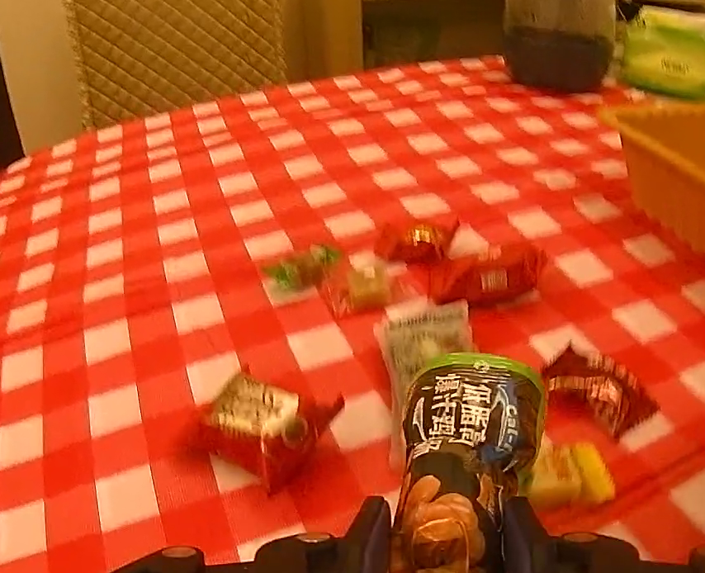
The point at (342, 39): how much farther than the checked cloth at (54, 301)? 0.782 metres
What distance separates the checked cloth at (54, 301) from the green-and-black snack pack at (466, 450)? 0.310 metres
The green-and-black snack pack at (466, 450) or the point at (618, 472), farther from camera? the point at (618, 472)
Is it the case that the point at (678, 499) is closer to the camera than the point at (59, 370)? yep
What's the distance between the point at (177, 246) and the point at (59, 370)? 0.125 metres
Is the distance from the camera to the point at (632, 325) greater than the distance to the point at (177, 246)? nope
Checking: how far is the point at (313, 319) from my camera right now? 0.329 metres
